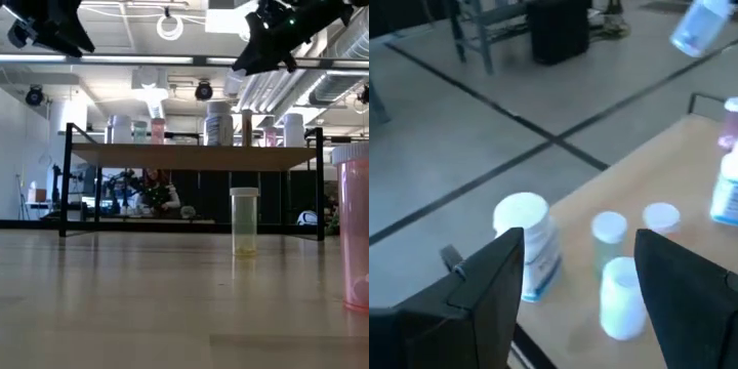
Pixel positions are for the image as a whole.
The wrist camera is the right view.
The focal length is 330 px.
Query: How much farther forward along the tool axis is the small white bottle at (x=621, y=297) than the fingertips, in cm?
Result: 8.1 cm.
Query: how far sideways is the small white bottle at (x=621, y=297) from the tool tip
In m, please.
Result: Right: 0.032 m.
